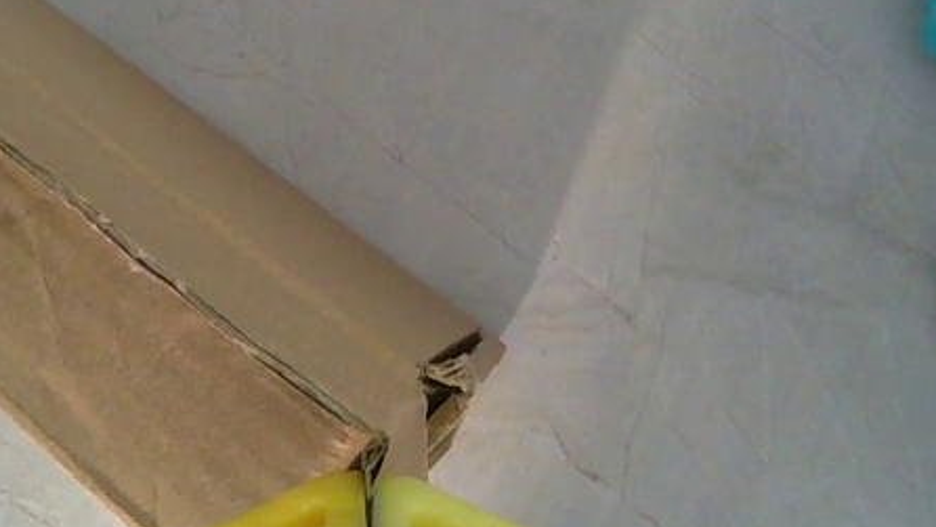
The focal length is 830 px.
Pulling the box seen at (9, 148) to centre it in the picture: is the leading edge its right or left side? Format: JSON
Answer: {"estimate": "right"}
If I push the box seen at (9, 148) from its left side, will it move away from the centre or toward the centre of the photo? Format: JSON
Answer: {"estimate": "toward the centre"}
